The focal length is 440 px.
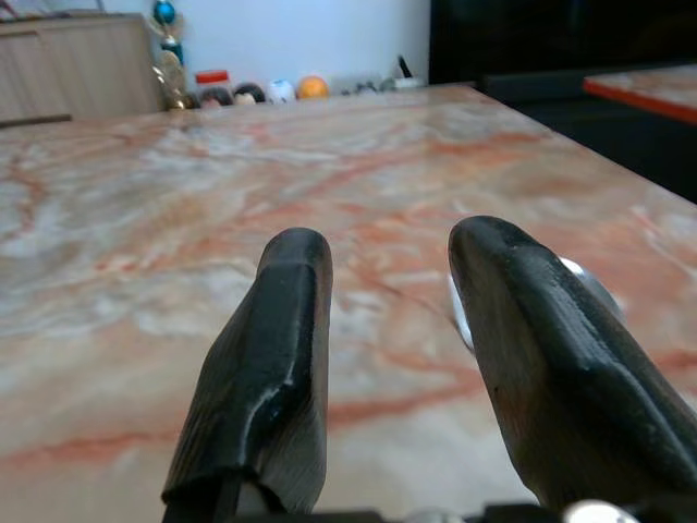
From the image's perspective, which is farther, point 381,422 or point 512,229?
point 381,422

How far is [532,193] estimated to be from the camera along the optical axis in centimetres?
38.2

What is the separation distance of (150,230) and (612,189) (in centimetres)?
39.7

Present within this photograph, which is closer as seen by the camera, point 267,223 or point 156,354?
point 156,354

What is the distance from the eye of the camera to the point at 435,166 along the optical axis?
46.1cm

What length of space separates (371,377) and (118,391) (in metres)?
0.125

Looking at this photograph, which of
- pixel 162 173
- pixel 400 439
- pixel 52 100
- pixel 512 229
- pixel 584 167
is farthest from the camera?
pixel 52 100

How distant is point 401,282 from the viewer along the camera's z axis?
0.279 metres

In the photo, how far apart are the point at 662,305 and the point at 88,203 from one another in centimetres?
48.9

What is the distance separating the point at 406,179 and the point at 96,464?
1.118 feet

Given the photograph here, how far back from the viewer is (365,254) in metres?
0.314

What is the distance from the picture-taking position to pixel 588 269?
10.84 inches

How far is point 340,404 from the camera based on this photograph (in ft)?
0.654

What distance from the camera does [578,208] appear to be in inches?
13.78

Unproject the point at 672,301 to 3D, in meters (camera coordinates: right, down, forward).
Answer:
(0.177, 0.025, 0.243)

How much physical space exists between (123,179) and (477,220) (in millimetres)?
504

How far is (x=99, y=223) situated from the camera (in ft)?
1.309

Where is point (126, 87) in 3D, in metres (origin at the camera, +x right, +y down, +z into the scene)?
(-0.581, -0.438, 1.153)

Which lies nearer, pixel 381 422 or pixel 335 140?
pixel 381 422

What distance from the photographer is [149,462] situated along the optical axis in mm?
182

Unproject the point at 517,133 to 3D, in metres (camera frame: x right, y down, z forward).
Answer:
(0.206, -0.150, 0.542)

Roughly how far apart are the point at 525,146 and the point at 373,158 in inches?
6.76

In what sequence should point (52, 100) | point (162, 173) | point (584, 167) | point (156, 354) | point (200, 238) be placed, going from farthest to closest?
1. point (52, 100)
2. point (162, 173)
3. point (584, 167)
4. point (200, 238)
5. point (156, 354)
